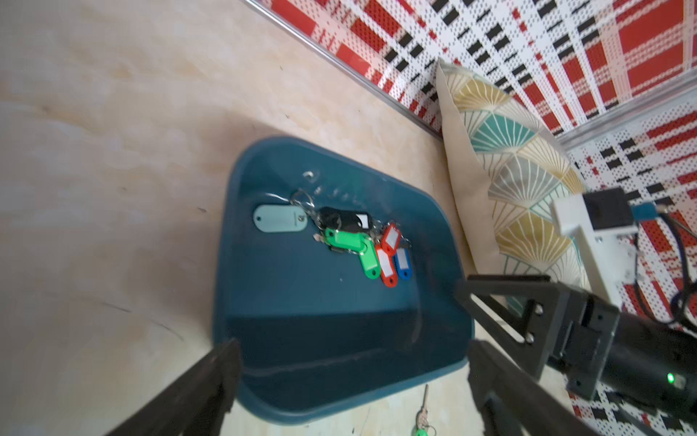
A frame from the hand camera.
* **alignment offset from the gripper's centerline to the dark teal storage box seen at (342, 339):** 0.3 inches left and 4.2 inches down
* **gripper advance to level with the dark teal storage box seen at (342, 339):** 3.5 inches
